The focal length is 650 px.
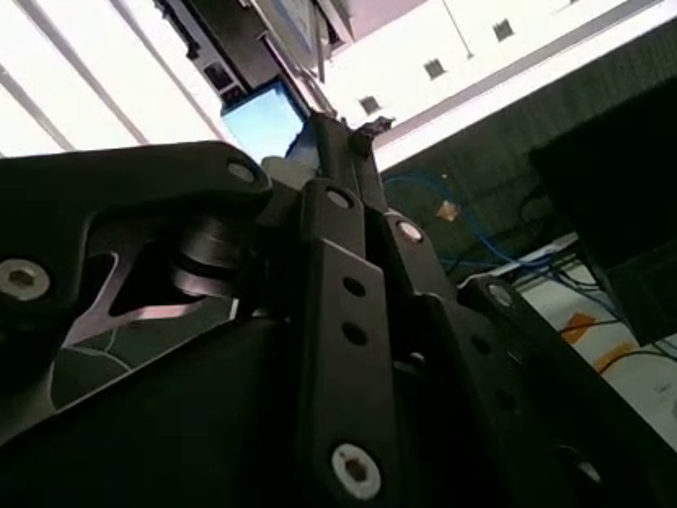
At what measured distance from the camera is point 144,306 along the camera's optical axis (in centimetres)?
11.1

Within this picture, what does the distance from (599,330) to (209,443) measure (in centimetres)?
152.2

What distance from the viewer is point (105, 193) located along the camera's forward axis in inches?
3.55

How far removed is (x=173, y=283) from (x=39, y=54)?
27.0 centimetres

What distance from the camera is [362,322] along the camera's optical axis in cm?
8.7

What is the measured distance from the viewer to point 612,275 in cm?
105.0

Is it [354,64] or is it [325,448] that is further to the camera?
[354,64]

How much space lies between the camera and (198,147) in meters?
0.110

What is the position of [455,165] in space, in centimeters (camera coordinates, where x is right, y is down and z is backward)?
(23.8, -18.1, -133.3)

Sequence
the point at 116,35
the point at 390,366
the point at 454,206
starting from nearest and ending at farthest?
the point at 390,366 → the point at 116,35 → the point at 454,206

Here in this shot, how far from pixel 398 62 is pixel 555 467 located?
0.958 ft

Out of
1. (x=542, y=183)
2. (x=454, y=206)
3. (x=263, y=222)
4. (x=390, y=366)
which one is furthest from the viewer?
(x=454, y=206)

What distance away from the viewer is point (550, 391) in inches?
3.90

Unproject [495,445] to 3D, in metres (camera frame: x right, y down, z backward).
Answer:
(0.018, 0.021, -0.077)

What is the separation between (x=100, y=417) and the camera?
0.066m

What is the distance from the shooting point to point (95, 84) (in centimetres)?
33.5

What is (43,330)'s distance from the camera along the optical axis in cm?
7.0

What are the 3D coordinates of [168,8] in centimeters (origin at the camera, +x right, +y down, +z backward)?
(-4.5, -6.6, -16.5)

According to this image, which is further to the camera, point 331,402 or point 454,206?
point 454,206

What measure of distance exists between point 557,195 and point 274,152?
111.9cm

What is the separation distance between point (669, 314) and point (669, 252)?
0.130m

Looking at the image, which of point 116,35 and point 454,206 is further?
point 454,206

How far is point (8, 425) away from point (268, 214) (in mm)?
57
